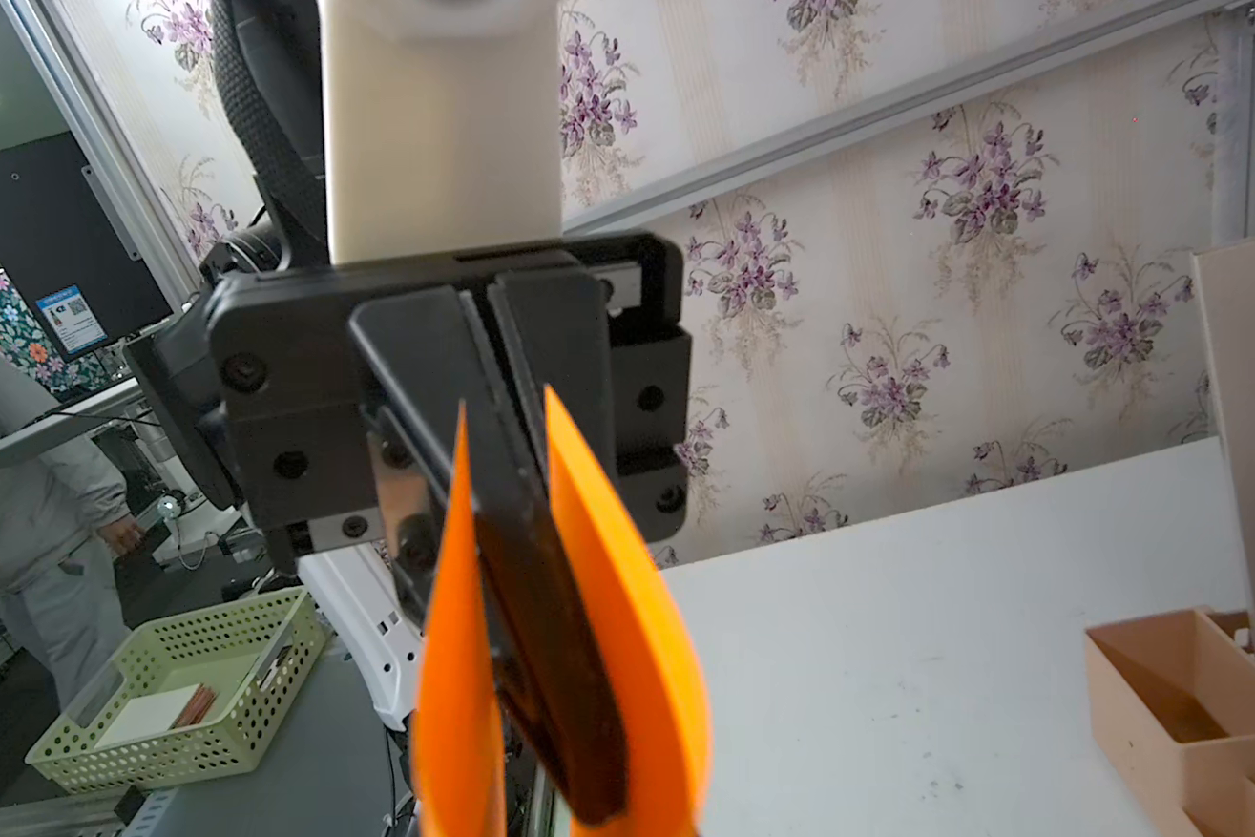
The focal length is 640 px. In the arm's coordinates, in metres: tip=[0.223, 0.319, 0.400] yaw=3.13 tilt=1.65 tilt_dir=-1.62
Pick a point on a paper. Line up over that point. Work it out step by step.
Paper: at (647, 733)
Spot straight below the gripper: below the picture
Error right in the picture ≈ 0.019 m
Error up in the picture ≈ -0.015 m (as if seen from straight overhead; perspective puts the point's pixel above the landing spot)
Picture right, in the arm's axes = (cos(yaw), sin(yaw)) = (cos(3.13), sin(3.13)) = (-1.000, 0.012)
Picture up, in the arm's axes = (-sin(yaw), cos(yaw)) = (-0.012, -1.000)
Move = error right × picture right + error up × picture up = 0.019 × (-1.000, 0.012) + (-0.015) × (-0.012, -1.000) = (-0.019, 0.015) m
Goal = tip + move = (0.223, 0.319) + (-0.019, 0.015) = (0.204, 0.334) m
Distance to move = √((-0.019)² + 0.015²) = 0.024 m
Lined up already (within 0.02 m)? 0.024 ≥ 0.02, so no
